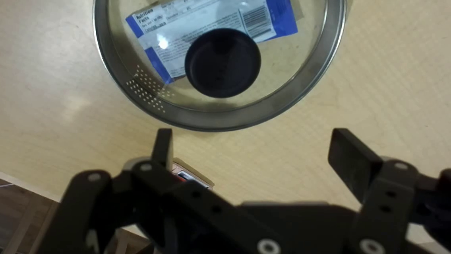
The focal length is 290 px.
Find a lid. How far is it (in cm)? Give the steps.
Position in the image: (268, 2)
Opposite edges: (99, 49), (336, 49)
Apparent span = 336 − 99 = 237 px
Physical span ≈ 21.8 cm
Depth = focal length × physical span ÷ apparent span = 290 × 21.8 ÷ 237 = 26.7 cm
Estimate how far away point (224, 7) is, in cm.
24.3
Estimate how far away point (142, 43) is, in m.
0.27
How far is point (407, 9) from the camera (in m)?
0.27
